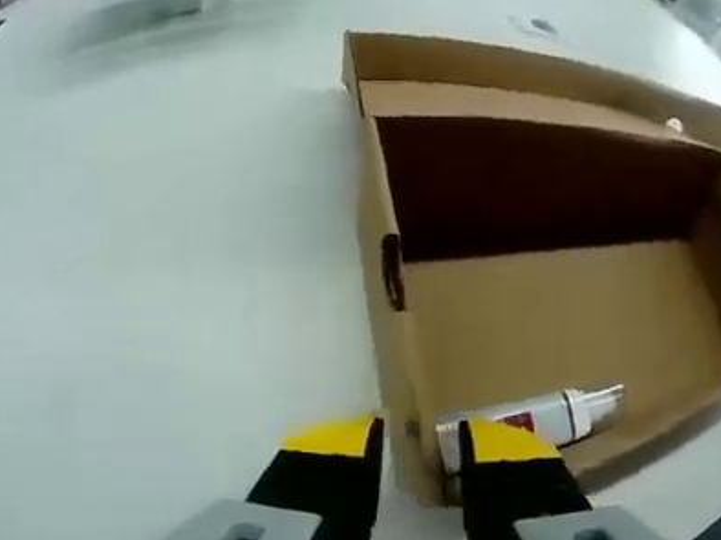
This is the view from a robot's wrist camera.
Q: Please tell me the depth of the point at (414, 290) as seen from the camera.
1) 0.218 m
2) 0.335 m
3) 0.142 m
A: 1)
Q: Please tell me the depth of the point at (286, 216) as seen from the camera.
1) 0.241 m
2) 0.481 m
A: 1)
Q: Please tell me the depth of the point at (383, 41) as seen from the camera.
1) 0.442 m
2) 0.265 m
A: 2)
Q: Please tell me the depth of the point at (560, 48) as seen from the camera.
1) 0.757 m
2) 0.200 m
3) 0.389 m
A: 3)
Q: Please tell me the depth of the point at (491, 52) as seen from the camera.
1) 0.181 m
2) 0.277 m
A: 2)
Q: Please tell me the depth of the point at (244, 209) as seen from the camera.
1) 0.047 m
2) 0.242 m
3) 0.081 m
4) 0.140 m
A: 2)
